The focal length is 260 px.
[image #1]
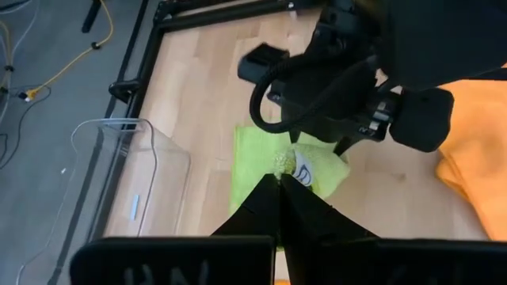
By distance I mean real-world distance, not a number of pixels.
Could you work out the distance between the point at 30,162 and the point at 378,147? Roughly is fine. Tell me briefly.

Looks like 266 centimeters.

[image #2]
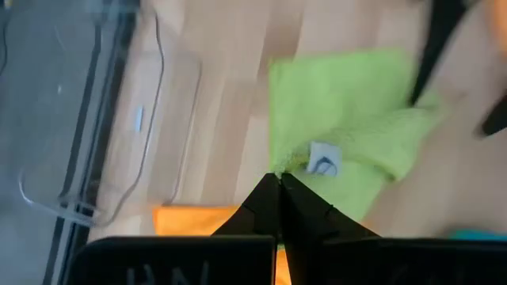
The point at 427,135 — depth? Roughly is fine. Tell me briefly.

Depth: 27 centimeters.

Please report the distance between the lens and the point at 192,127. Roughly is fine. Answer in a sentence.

The depth is 37 centimeters.

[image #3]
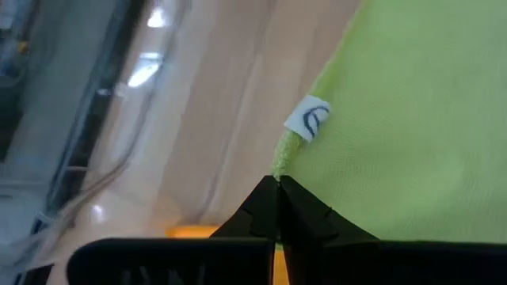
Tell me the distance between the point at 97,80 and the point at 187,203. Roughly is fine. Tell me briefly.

About 17 centimeters, straight-line.

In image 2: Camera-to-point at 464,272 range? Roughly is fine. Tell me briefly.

4 centimeters from the camera.

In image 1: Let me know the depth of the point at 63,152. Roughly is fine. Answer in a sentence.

The camera is 197 centimeters from the point at 63,152.

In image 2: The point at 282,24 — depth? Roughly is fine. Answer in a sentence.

The point at 282,24 sits about 34 centimeters away.

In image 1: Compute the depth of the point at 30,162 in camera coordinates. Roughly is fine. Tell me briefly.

Estimated at 208 centimeters.

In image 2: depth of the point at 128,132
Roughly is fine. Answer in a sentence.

Its depth is about 41 centimeters.

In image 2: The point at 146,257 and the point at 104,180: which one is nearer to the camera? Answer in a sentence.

The point at 146,257 sits closer.

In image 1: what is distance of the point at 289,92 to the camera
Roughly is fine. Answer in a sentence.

That's 18 centimeters.

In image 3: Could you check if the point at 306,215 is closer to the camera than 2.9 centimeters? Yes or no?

no

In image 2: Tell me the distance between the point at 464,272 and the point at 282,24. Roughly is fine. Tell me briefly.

Estimated: 35 centimeters.

